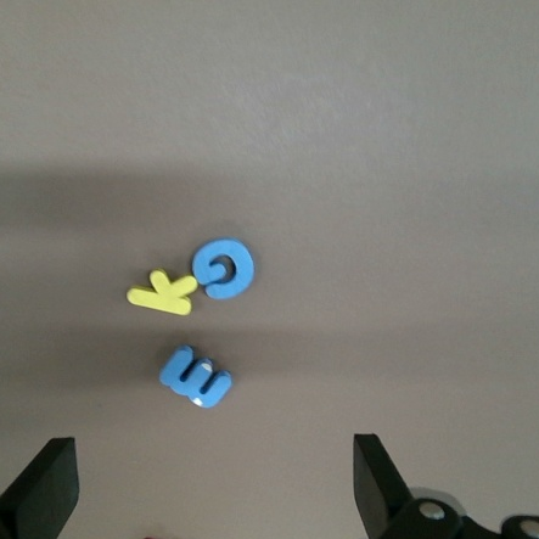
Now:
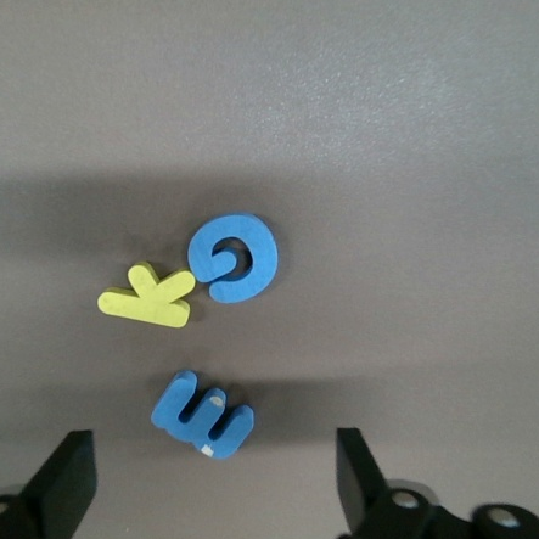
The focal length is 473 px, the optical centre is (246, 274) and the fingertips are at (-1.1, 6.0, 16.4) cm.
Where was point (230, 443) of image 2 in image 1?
[214, 396]
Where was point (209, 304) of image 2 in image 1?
[205, 299]
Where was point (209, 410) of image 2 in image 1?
[201, 372]
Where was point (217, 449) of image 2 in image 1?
[205, 400]
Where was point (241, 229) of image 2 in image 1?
[230, 249]
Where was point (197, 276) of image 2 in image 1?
[198, 280]
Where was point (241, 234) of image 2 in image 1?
[229, 252]
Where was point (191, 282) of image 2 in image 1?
[194, 284]
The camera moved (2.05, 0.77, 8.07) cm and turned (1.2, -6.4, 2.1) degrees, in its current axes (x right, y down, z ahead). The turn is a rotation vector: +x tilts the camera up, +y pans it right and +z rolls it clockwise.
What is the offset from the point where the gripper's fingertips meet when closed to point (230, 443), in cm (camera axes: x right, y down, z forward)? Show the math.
Same point in image 1: (214, 396)
Lens distortion: small
Corrected for the turn = (214, 396) rotated by (-1.2, 6.4, -2.1) degrees = (272, 407)
Shift in x = 272 - 230 = 42 px
Pixels from centre = 272 - 246 = 26 px
Depth = (focal length × move right - pixels from centre × move ahead) / shift = (473 × 2.05 - 26 × 8.07) / 42 = (969.65 - 209.82) / 42 = 759.83 / 42 = 18.1 cm
Right of the camera = (x - centre x) × depth / focal length = (230 - 246) × 18.1 / 473 = -0.6 cm
Down from the camera = (y - centre y) × depth / focal length = (443 - 274) × 18.1 / 473 = 6.5 cm
Offset = (right, down, depth) - fingertips = (-0.6, 6.5, 18.1) - (-1.1, 6.0, 16.4) = (0.5, 0.5, 1.7) cm
Would the fingertips close on that exact spot? no
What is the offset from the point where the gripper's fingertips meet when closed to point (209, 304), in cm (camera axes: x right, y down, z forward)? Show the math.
Same point in image 1: (205, 299)
Lens distortion: small
Corrected for the turn = (205, 299) rotated by (-1.2, 6.4, -2.1) degrees = (259, 309)
Shift in x = 259 - 209 = 50 px
Pixels from centre = 259 - 246 = 13 px
Depth = (focal length × move right - pixels from centre × move ahead) / shift = (473 × 2.05 - 13 × 8.07) / 50 = (969.65 - 104.91) / 50 = 864.74 / 50 = 17.3 cm
Right of the camera = (x - centre x) × depth / focal length = (209 - 246) × 17.3 / 473 = -1.4 cm
Down from the camera = (y - centre y) × depth / focal length = (304 - 274) × 17.3 / 473 = 1.1 cm
Offset = (right, down, depth) - fingertips = (-1.4, 1.1, 17.3) - (-1.1, 6.0, 16.4) = (-0.3, -4.9, 0.9) cm
Would the fingertips close on that exact spot? no
